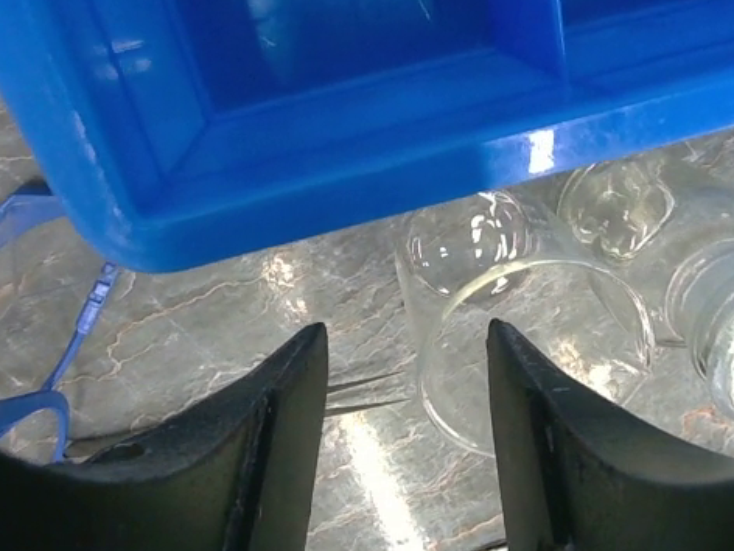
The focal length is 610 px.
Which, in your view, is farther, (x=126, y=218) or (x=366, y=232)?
(x=366, y=232)

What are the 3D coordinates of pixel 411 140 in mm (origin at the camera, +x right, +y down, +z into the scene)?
(8, -23, 104)

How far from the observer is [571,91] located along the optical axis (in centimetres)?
10.7

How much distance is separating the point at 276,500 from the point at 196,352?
126 millimetres

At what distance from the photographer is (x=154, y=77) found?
127mm

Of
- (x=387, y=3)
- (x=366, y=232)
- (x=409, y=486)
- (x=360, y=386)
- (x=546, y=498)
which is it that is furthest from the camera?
(x=409, y=486)

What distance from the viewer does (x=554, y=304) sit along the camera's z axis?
21.5 centimetres

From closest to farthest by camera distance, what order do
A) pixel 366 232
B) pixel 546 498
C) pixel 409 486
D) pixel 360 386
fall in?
pixel 546 498 → pixel 366 232 → pixel 360 386 → pixel 409 486

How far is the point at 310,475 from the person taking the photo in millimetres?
127

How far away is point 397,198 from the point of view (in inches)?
4.05

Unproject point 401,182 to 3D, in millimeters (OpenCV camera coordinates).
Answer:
(6, -15, 102)

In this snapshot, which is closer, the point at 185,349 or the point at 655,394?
the point at 185,349

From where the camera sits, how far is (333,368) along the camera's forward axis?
0.220 m

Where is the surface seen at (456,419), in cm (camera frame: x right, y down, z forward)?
(3.4, 5.5, 23.1)

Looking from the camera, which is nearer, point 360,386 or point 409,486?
point 360,386

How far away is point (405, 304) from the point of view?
0.211m

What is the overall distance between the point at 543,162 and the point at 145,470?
2.95 inches

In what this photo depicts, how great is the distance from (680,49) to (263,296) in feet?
0.465

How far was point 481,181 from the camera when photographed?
102 mm

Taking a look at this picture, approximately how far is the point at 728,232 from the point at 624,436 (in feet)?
0.279

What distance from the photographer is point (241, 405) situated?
9.5cm

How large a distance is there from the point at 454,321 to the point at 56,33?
0.154 metres
